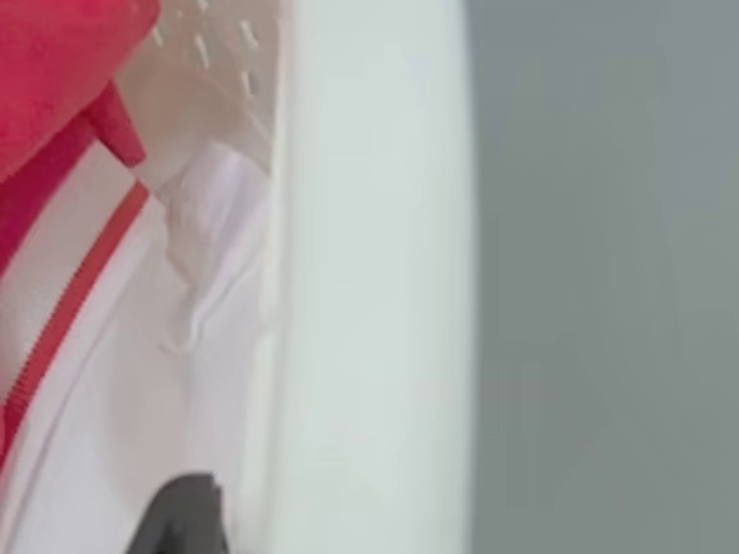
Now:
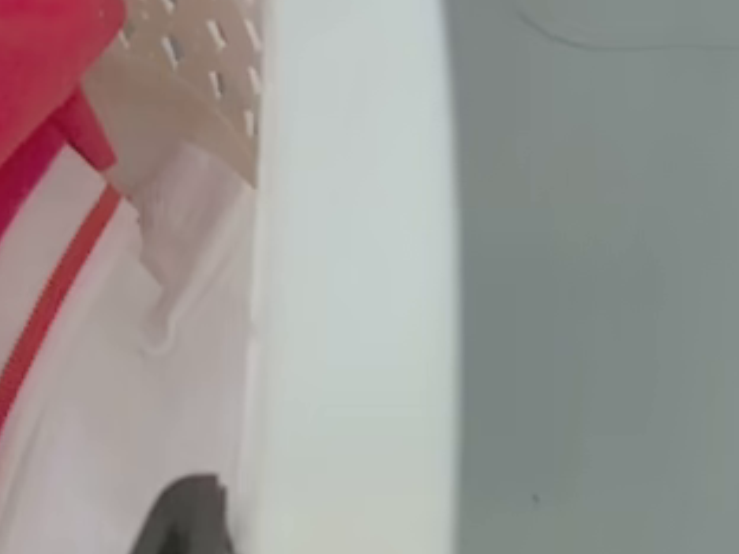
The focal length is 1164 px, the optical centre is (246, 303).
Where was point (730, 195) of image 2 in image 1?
[646, 79]
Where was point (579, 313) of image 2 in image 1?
[562, 132]
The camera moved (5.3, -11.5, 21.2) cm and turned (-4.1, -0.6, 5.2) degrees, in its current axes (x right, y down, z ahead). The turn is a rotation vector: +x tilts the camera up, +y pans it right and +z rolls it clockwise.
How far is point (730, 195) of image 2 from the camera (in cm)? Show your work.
Same point in image 1: (646, 79)
Lens distortion: small
Without the rotation = (646, 79) rotated by (4.1, 0.6, -5.2) degrees = (641, -47)
Parallax in y = -47 - 195 = -242 px
Pixels from centre = -47 - 303 = -350 px
Depth = (focal length × move down - pixels from centre × move ahead) / parallax = (1164 × (-11.5) - (-350) × 21.2) / (-242) = (-13386 - (-7420)) / (-242) = -5966 / (-242) = 24.7 cm
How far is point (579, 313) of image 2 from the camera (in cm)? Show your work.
Same point in image 1: (562, 132)
Lens distortion: small
Without the rotation = (562, 132) rotated by (4.1, 0.6, -5.2) degrees = (559, 16)
Parallax in y = 16 - 313 = -297 px
Pixels from centre = 16 - 303 = -287 px
Depth = (focal length × move down - pixels from centre × move ahead) / parallax = (1164 × (-11.5) - (-287) × 21.2) / (-297) = (-13386 - (-6084.4)) / (-297) = -7301.6 / (-297) = 24.6 cm
